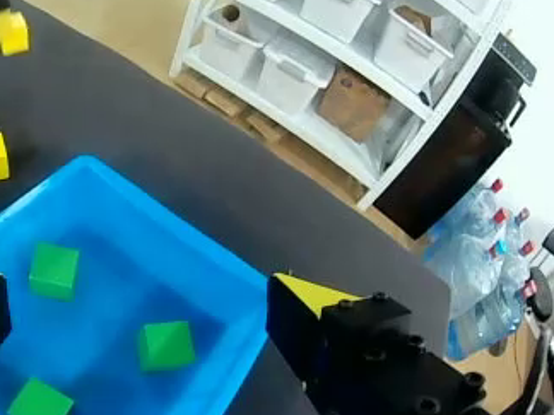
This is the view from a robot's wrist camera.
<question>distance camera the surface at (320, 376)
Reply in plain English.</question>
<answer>Seen from the camera, the surface at (320, 376) lies at a depth of 8.7 centimetres.</answer>
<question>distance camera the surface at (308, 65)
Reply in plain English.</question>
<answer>Seen from the camera, the surface at (308, 65) lies at a depth of 140.5 centimetres.</answer>
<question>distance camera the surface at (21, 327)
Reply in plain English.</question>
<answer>Seen from the camera, the surface at (21, 327) lies at a depth of 19.4 centimetres.</answer>
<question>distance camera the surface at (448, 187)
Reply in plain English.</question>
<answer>Seen from the camera, the surface at (448, 187) lies at a depth of 150.7 centimetres.</answer>
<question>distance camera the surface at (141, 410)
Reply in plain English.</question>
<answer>Seen from the camera, the surface at (141, 410) lies at a depth of 20.8 centimetres.</answer>
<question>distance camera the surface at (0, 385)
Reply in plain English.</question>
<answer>Seen from the camera, the surface at (0, 385) lies at a depth of 16.5 centimetres.</answer>
